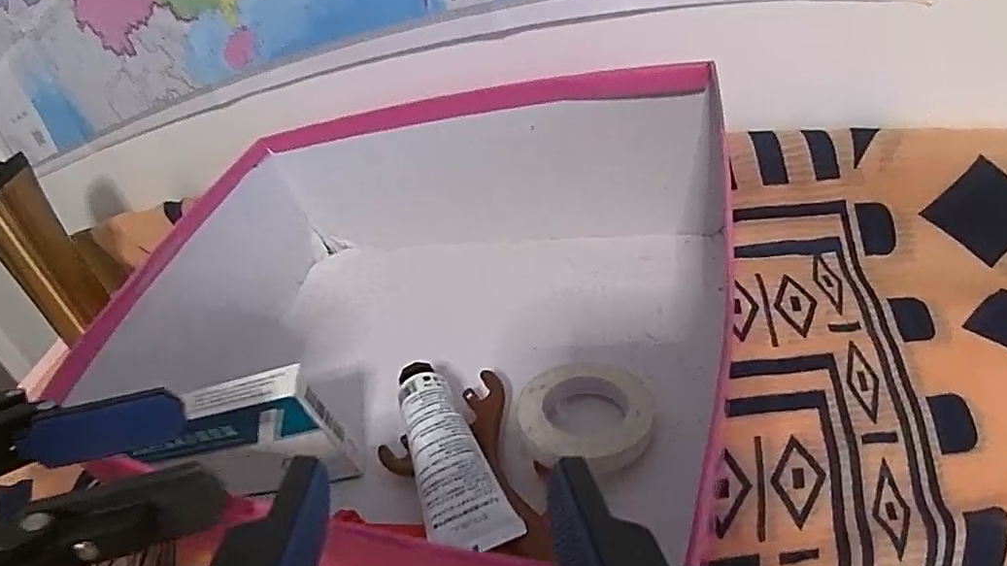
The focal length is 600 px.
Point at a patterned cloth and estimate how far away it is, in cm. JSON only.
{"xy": [925, 364], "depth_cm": 20.7}
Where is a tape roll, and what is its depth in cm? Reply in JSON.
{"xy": [623, 443], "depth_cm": 22.8}
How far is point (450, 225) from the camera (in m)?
0.379
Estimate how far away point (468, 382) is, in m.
0.301
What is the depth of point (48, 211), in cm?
46.5
